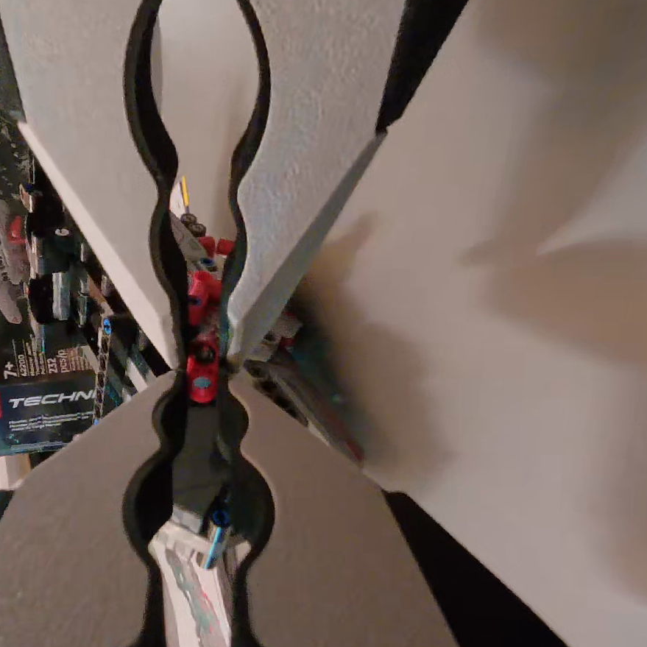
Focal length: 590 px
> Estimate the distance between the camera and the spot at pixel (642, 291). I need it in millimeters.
approximately 139mm
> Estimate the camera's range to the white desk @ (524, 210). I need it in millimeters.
approximately 161mm
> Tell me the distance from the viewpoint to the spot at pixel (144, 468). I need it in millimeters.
approximately 93mm
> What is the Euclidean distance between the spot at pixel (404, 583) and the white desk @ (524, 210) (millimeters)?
approximately 107mm
